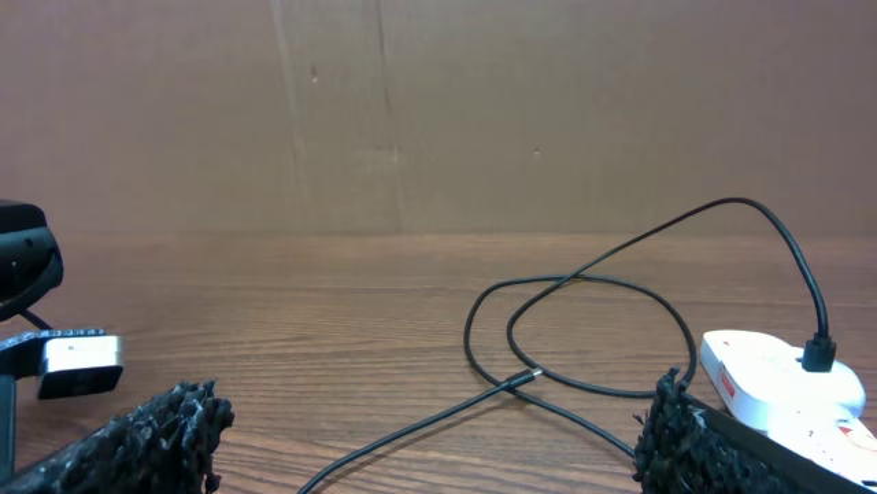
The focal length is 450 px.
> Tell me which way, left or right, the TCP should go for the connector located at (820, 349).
Right
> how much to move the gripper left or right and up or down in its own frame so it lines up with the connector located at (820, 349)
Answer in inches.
Right 9.0 inches / down 3.7 inches
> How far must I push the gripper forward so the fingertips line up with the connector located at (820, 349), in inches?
5.6 inches
